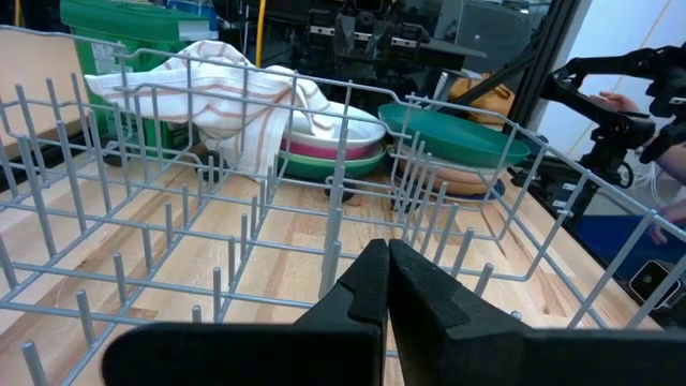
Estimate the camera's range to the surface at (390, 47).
558 millimetres or so.
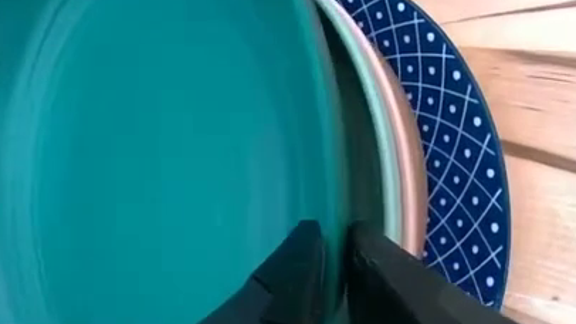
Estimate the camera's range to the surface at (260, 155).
142 millimetres or so.
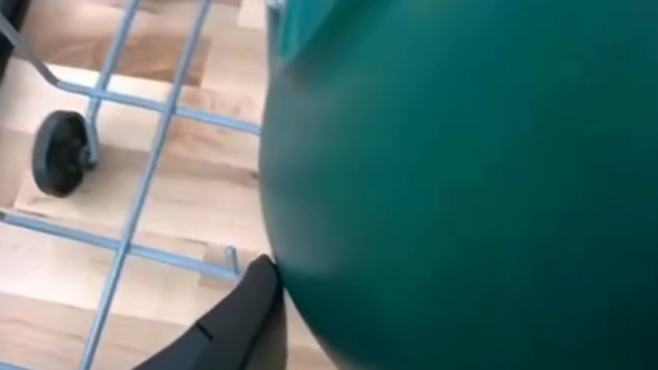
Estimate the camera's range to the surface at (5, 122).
241 millimetres or so.
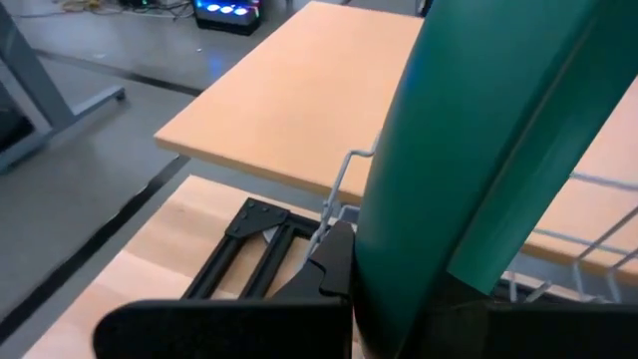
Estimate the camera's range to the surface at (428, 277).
60 millimetres or so.
